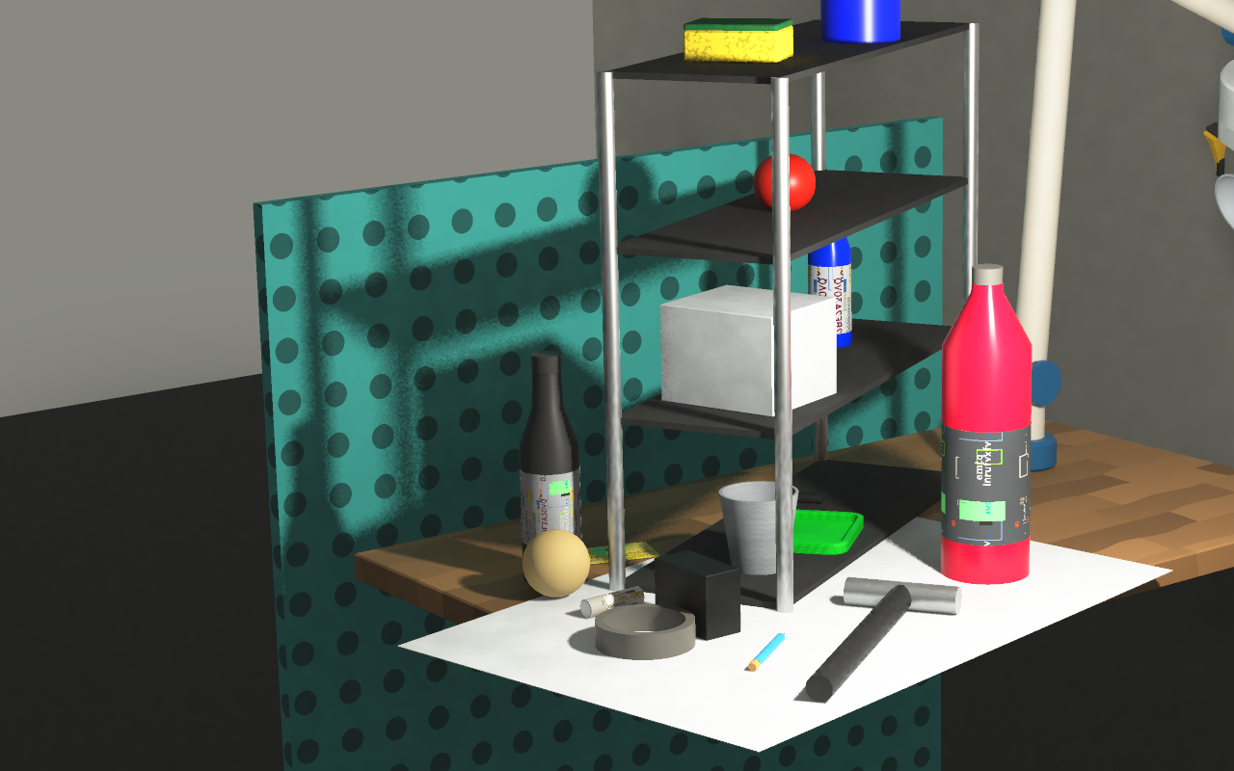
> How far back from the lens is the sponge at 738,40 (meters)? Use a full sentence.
The camera is separated from the sponge at 738,40 by 2.61 meters.
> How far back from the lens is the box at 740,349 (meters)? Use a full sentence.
The depth at the box at 740,349 is 2.64 meters.
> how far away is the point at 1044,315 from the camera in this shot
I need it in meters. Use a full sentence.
The distance between the lens and the point at 1044,315 is 3.06 meters.
